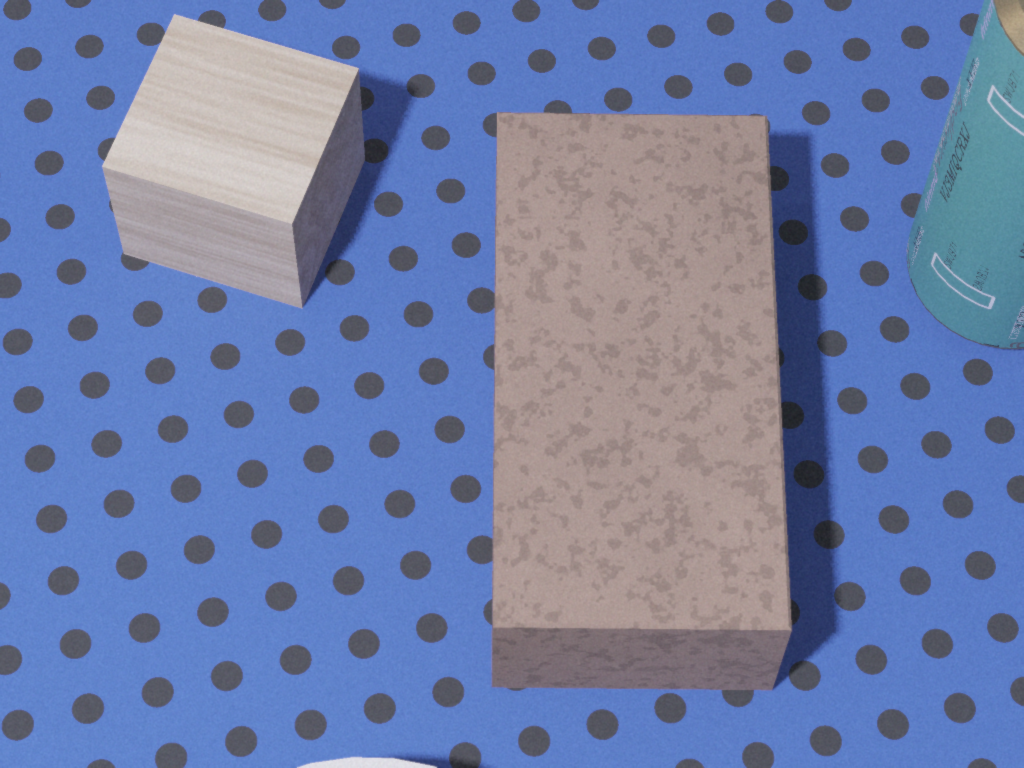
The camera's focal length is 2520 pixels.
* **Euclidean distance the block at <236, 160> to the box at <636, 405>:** 12 centimeters
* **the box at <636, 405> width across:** 7 centimeters
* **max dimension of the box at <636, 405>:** 15 centimeters
